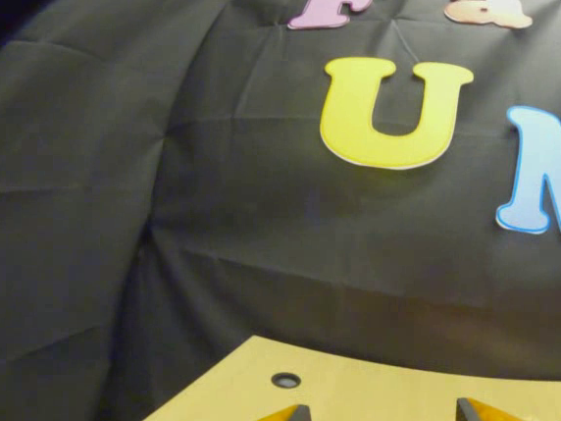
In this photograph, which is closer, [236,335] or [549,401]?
[549,401]

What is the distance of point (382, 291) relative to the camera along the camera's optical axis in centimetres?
63.9

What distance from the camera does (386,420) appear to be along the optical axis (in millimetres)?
381

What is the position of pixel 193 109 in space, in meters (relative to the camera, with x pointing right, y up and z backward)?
(-0.314, 0.388, -0.996)

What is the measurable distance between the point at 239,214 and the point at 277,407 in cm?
53.7

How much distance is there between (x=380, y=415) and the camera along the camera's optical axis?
397 millimetres

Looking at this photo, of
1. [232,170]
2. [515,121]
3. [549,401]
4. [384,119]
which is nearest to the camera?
[549,401]

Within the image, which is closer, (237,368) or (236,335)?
(237,368)

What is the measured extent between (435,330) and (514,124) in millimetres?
590

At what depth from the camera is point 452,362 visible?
0.54 m

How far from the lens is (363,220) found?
0.69 metres

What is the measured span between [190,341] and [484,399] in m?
0.81

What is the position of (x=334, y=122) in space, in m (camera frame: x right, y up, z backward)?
(0.123, 0.258, -0.770)

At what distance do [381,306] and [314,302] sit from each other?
0.522 feet

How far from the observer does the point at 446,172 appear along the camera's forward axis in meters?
0.63

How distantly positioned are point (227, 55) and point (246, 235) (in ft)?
2.46

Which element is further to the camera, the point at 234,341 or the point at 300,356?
the point at 234,341

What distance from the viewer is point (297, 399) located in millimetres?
456

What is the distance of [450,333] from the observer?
0.55 meters

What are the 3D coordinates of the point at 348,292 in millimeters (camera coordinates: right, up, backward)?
(150, -210, -672)

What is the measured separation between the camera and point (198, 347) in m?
0.84

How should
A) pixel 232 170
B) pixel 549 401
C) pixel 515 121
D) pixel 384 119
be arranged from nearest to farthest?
pixel 549 401
pixel 515 121
pixel 384 119
pixel 232 170

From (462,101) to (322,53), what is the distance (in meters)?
0.45
